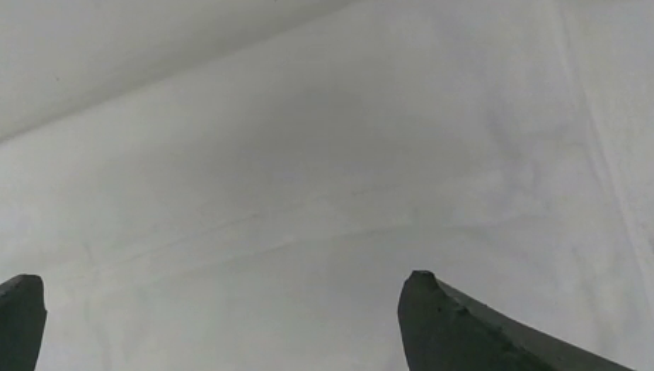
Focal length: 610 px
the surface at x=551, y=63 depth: 24.6 centimeters
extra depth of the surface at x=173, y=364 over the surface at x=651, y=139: 3.8 centimeters
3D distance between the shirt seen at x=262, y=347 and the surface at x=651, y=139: 17.5 centimeters
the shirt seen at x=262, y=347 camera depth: 27.5 centimeters
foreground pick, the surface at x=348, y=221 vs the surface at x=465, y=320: the surface at x=465, y=320
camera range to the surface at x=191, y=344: 28.0 centimeters
